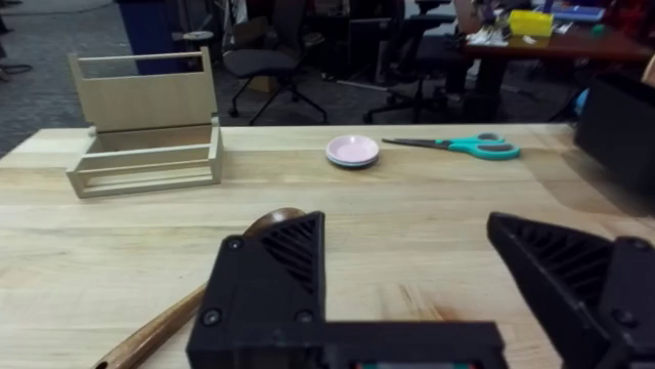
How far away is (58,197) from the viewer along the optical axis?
50.2 cm

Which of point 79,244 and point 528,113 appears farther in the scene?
point 528,113

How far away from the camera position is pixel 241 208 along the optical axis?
47.7cm

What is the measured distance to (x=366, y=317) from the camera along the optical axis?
34.3 centimetres

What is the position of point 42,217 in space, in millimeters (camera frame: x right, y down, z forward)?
(-352, 37, 465)

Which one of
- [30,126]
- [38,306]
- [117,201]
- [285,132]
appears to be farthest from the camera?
[30,126]

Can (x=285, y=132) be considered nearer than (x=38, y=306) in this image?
No

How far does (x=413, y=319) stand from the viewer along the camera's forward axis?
34.2 centimetres

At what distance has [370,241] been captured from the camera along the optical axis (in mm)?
425

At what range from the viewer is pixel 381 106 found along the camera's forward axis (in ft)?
9.62

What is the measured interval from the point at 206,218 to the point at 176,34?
3338 millimetres

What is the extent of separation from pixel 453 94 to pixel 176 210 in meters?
2.92

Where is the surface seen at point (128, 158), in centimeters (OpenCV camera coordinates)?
(-27.1, -4.1, 51.6)

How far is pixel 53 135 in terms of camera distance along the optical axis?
650mm

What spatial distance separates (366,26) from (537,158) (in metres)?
2.79

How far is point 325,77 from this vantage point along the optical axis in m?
3.46

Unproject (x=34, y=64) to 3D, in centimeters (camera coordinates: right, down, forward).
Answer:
(-299.0, -127.7, 383.7)

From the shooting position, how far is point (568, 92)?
3158 millimetres

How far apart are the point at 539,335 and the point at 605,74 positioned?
0.37 meters

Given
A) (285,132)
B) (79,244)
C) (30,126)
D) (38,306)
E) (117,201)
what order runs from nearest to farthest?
(38,306) < (79,244) < (117,201) < (285,132) < (30,126)

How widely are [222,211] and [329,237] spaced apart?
0.471 ft

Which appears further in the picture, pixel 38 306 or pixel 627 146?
pixel 627 146

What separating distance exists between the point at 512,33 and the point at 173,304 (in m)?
1.73
